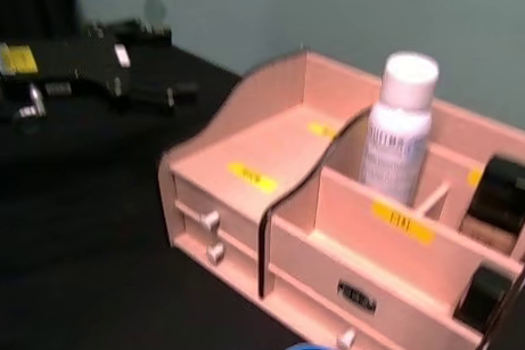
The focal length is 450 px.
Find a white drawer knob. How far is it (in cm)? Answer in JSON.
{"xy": [214, 252], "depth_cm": 37.6}
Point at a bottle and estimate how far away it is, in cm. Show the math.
Location: (399, 124)
Opposite edges: (387, 195), (411, 52)
Apparent size = sqrt((411 - 387)^2 + (195 - 52)^2) = 145 px
Real size ≈ 9.8 cm
Distance from the camera = focal length * real size / apparent size = 450 * 9.8 / 145 = 30.4 cm
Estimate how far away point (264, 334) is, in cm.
34.7
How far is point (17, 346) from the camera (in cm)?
32.0
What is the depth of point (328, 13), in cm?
57.0
